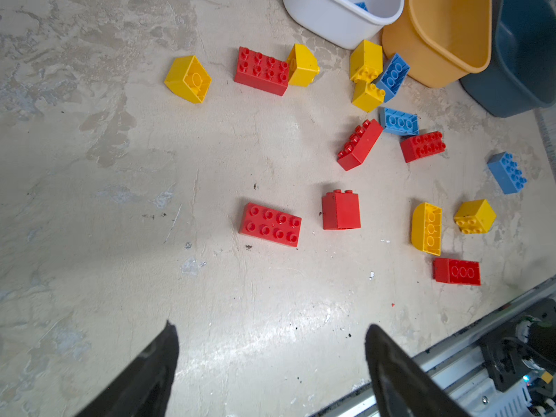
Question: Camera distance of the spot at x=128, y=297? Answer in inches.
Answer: It's roughly 8.5 inches from the lens.

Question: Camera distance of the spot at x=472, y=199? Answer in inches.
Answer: It's roughly 15.8 inches from the lens.

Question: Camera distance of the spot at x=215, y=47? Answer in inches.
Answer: It's roughly 10.9 inches from the lens.

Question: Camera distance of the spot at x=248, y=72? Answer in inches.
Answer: It's roughly 10.5 inches from the lens.

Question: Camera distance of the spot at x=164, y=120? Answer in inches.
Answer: It's roughly 9.7 inches from the lens.

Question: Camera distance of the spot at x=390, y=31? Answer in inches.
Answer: It's roughly 14.1 inches from the lens.

